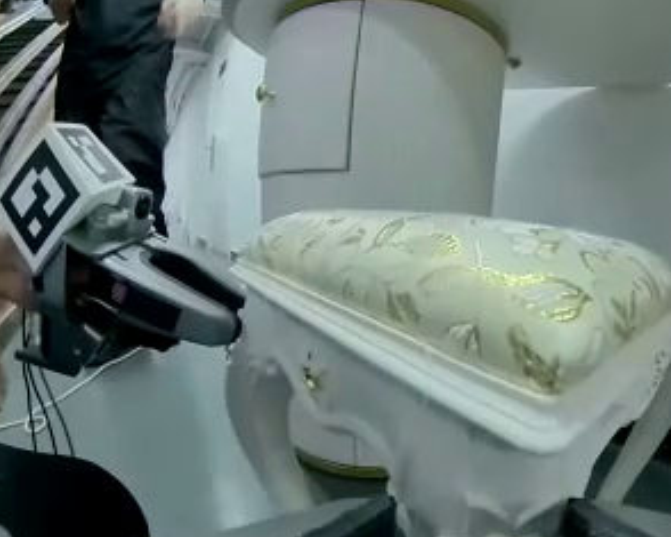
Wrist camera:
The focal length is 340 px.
> Work out how far the spot at pixel [288, 158] is from the camera's viewpoint. I need it in millimetres. Format: JSON
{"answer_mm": 477}
> Work out how far the spot at pixel [320, 110] is from the camera's viewpoint. I need it in millimetres. Format: JSON
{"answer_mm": 444}
> Work out how far the spot at pixel [455, 81] is from the camera's viewpoint. I need it in millimetres. Format: JSON
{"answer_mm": 423}
> Work out how far the spot at pixel [341, 42] is from the camera's viewpoint. I need it in millimetres. Format: JSON
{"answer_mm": 419}
